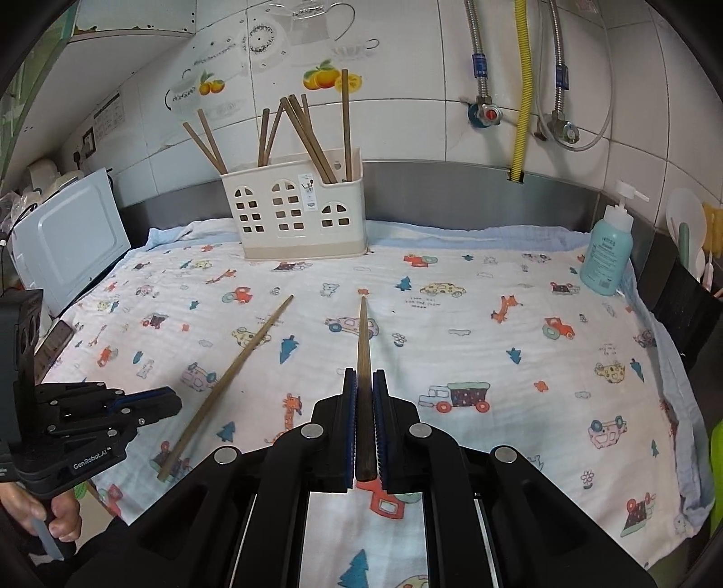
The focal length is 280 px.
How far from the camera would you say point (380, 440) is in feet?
0.266

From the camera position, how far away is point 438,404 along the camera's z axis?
19.7 centimetres

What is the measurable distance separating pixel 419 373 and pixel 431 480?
16.5cm

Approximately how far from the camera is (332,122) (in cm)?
39.2

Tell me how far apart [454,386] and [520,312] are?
0.426 feet

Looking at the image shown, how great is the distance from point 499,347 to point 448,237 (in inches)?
9.55

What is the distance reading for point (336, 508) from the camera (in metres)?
0.141

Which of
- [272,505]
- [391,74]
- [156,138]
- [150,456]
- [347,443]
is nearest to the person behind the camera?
[272,505]

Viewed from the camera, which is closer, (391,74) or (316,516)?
(316,516)

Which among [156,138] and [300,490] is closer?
[300,490]

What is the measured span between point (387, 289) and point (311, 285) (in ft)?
0.305

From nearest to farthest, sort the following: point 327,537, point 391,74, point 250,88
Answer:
point 327,537
point 391,74
point 250,88

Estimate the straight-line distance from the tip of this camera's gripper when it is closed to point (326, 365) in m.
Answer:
0.113

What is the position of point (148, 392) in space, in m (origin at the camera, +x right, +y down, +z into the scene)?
(-0.161, 0.064, 0.158)

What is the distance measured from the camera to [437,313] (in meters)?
0.279

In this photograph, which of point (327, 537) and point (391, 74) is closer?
point (327, 537)

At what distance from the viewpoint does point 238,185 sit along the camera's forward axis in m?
0.325

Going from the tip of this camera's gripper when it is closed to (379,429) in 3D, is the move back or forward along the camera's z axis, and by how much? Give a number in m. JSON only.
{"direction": "back", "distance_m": 0.044}

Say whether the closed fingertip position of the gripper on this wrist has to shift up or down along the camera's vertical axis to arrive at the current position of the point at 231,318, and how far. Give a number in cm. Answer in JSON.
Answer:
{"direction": "up", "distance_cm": 2.4}

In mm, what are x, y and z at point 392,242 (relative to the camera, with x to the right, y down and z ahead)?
(48, -98, 411)

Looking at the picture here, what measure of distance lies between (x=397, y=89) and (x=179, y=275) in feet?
1.538

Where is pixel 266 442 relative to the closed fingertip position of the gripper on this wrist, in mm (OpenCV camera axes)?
(-71, 63, 52)

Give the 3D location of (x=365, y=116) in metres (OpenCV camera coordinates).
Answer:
(0.008, -0.313, 0.379)

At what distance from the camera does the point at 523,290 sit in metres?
0.297

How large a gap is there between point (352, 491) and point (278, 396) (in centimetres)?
10.0

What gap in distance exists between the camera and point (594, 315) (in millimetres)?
250

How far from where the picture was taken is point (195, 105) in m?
0.376
